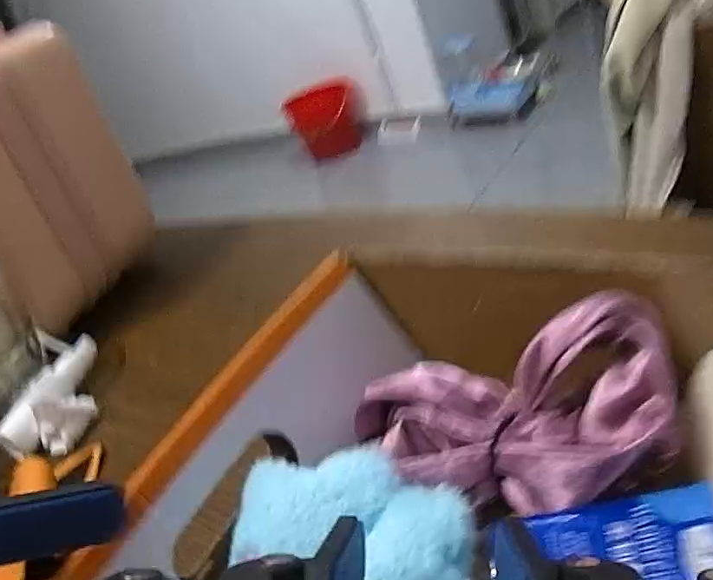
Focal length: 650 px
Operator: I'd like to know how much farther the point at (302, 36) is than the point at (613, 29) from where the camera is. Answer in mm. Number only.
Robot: 2041
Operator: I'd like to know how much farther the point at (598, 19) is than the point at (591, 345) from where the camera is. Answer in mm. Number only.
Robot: 3495
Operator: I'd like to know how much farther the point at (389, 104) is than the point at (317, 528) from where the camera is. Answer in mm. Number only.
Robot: 2609
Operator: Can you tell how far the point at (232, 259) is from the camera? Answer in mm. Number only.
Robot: 499
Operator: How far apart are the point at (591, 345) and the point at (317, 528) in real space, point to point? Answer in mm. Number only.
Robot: 103
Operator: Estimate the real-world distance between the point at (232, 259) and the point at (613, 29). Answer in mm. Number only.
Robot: 577
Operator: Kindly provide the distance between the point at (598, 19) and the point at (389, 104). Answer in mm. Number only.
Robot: 1880
